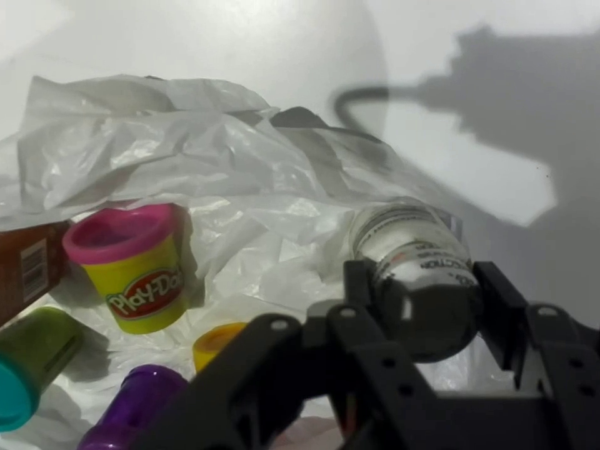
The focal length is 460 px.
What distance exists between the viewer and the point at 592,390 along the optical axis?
0.275 ft

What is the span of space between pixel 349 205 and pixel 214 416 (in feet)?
0.392

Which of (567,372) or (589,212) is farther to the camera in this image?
(589,212)

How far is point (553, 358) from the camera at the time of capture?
0.308ft

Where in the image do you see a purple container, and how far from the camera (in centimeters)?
(135, 406), 27.1 centimeters

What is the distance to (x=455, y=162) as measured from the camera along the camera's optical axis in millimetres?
215

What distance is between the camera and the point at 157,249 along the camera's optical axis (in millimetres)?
225

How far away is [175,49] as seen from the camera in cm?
22.0

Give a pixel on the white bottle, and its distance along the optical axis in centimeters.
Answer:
(417, 250), 15.6 centimeters

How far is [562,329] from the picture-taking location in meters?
0.112

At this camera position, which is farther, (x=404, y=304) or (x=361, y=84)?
(x=361, y=84)

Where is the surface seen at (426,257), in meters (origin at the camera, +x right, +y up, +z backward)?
(0.043, -0.011, -0.152)

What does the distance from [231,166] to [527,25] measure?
0.139 meters

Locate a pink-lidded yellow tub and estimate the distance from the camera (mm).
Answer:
(135, 269), 221 mm

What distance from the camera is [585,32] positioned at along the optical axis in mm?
184

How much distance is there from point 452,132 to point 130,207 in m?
0.165

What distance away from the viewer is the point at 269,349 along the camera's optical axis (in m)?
0.109

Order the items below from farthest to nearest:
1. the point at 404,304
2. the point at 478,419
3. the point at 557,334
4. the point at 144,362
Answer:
1. the point at 144,362
2. the point at 404,304
3. the point at 557,334
4. the point at 478,419

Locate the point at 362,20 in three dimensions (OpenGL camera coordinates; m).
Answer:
(0.028, 0.089, -0.200)

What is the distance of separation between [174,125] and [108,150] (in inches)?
1.19

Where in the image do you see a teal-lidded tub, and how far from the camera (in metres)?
(7, 375), 0.245 metres
